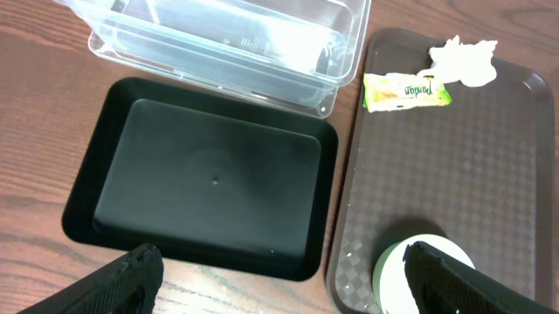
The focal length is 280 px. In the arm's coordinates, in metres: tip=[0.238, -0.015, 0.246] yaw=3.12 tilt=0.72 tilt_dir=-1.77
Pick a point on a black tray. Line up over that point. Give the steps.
Black tray: pixel (203, 183)
Where the gripper would land: (247, 236)
Error right in the image ≈ -0.056 m
Error up in the image ≈ 0.062 m
Image right, in the arm's axes = (cos(yaw), sin(yaw)) = (cos(3.12), sin(3.12)) = (-1.000, 0.022)
Image up, in the arm's axes = (-sin(yaw), cos(yaw)) = (-0.022, -1.000)
Move = error right * image right + error up * image up = -0.056 * (-1.000, 0.022) + 0.062 * (-0.022, -1.000) = (0.055, -0.063) m
New position = tip + move = (0.238, -0.015) + (0.055, -0.063) = (0.293, -0.078) m
Length of the move = sqrt(0.055^2 + (-0.063)^2) = 0.084 m
Lined up already (within 0.02 m)? 0.084 >= 0.02, so no
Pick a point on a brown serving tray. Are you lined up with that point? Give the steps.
Brown serving tray: pixel (449, 174)
Where the gripper would land: (247, 236)
Error right in the image ≈ 0.274 m
Error up in the image ≈ 0.086 m
Image right, in the arm's axes = (cos(yaw), sin(yaw)) = (cos(3.12), sin(3.12)) = (-1.000, 0.022)
Image up, in the arm's axes = (-sin(yaw), cos(yaw)) = (-0.022, -1.000)
Move = error right * image right + error up * image up = 0.274 * (-1.000, 0.022) + 0.086 * (-0.022, -1.000) = (-0.276, -0.080) m
New position = tip + move = (0.238, -0.015) + (-0.276, -0.080) = (-0.038, -0.095) m
Length of the move = sqrt((-0.276)^2 + (-0.080)^2) = 0.287 m
Lined up (within 0.02 m)? 0.287 >= 0.02, so no
